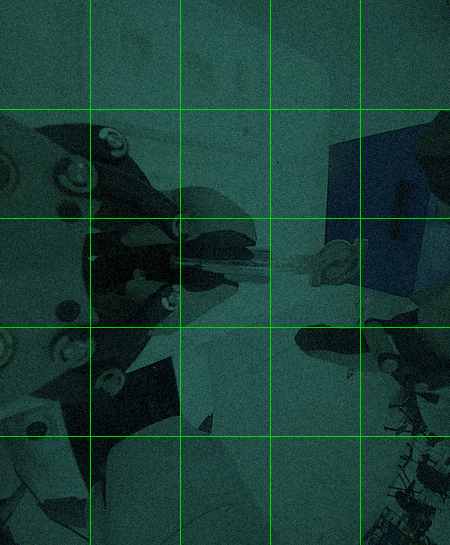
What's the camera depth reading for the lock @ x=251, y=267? Around 11.4 cm
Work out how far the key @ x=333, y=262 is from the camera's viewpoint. Around 12.2 cm
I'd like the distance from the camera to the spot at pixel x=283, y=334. Around 161.8 cm
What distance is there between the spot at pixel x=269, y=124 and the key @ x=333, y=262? Around 40.9 cm
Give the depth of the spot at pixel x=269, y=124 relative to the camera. Around 42.3 cm
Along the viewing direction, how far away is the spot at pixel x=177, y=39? Around 30.4 cm
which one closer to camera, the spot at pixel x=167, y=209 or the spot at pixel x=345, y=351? The spot at pixel x=167, y=209
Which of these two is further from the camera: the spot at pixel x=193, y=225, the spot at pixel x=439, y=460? The spot at pixel x=439, y=460
